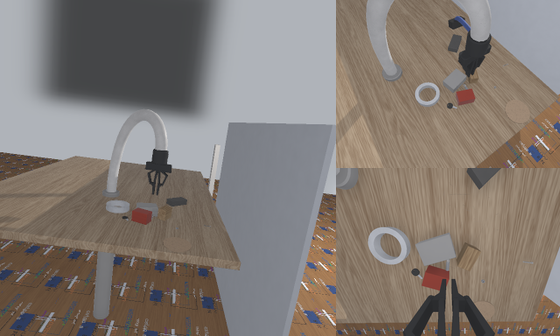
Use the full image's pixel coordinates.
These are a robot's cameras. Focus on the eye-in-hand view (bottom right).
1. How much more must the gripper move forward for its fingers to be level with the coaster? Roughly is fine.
about 11cm
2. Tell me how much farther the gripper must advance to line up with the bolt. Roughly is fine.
about 10cm
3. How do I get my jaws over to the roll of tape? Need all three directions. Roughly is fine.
20cm to the left, 4cm up, 10cm forward
